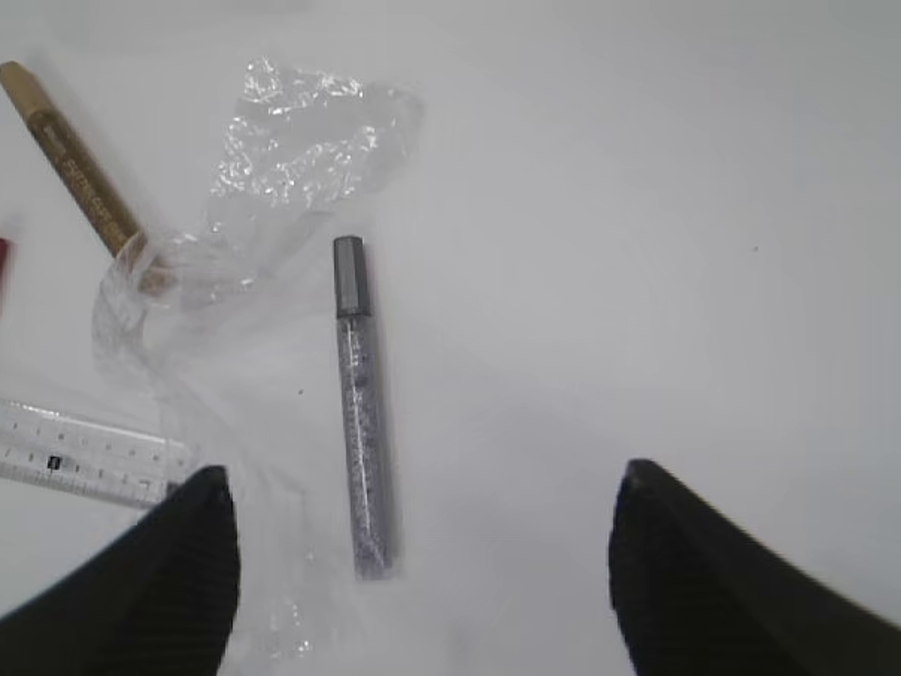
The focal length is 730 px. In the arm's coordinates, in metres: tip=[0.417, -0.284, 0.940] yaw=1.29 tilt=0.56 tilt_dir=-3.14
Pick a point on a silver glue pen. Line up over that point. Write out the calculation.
Silver glue pen: at (360, 411)
Where the gripper would land: (484, 439)
Error right in the picture ≈ -0.046 m
Error up in the picture ≈ 0.012 m
Picture right, in the arm's axes = (cos(yaw), sin(yaw)) = (cos(1.29), sin(1.29)) = (0.277, 0.961)
Picture up, in the arm's axes = (-sin(yaw), cos(yaw)) = (-0.961, 0.277)
Move = error right · picture right + error up · picture up = -0.046 · (0.277, 0.961) + 0.012 · (-0.961, 0.277) = (-0.024, -0.041) m
Goal = tip + move = (0.417, -0.284) + (-0.024, -0.041) = (0.393, -0.325) m
Length of the move = √((-0.024)² + (-0.041)²) = 0.048 m
Lined up to begin with (within 0.02 m)? 0.048 ≥ 0.02, so no
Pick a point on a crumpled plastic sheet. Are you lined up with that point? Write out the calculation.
Crumpled plastic sheet: at (267, 179)
Where the gripper would land: (484, 439)
Error right in the picture ≈ -0.091 m
Error up in the picture ≈ 0.109 m
Picture right, in the arm's axes = (cos(yaw), sin(yaw)) = (cos(1.29), sin(1.29)) = (0.277, 0.961)
Picture up, in the arm's axes = (-sin(yaw), cos(yaw)) = (-0.961, 0.277)
Move = error right · picture right + error up · picture up = -0.091 · (0.277, 0.961) + 0.109 · (-0.961, 0.277) = (-0.130, -0.057) m
Goal = tip + move = (0.417, -0.284) + (-0.130, -0.057) = (0.287, -0.341) m
Length of the move = √((-0.130)² + (-0.057)²) = 0.142 m
Lined up (within 0.02 m)? 0.142 ≥ 0.02, so no
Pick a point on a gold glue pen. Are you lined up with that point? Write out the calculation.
Gold glue pen: at (73, 157)
Where the gripper would land: (484, 439)
Error right in the picture ≈ -0.173 m
Error up in the picture ≈ 0.119 m
Picture right, in the arm's axes = (cos(yaw), sin(yaw)) = (cos(1.29), sin(1.29)) = (0.277, 0.961)
Picture up, in the arm's axes = (-sin(yaw), cos(yaw)) = (-0.961, 0.277)
Move = error right · picture right + error up · picture up = -0.173 · (0.277, 0.961) + 0.119 · (-0.961, 0.277) = (-0.162, -0.133) m
Goal = tip + move = (0.417, -0.284) + (-0.162, -0.133) = (0.255, -0.417) m
Length of the move = √((-0.162)² + (-0.133)²) = 0.210 m
Lined up (within 0.02 m)? 0.210 ≥ 0.02, so no
